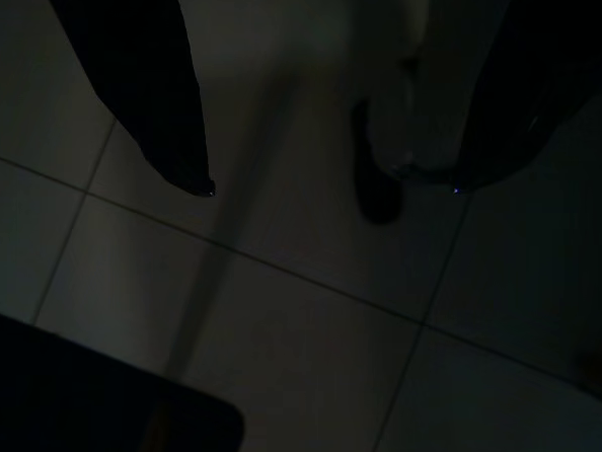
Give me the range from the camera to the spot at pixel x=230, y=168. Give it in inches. 24.9 inches
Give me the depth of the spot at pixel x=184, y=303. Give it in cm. 62.9 centimeters
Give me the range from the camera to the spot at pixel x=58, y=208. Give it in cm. 64.9 centimeters
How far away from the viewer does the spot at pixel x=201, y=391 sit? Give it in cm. 61.6 centimeters
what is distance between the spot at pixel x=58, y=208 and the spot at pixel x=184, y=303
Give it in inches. 10.3 inches
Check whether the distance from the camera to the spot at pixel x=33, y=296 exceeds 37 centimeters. Yes
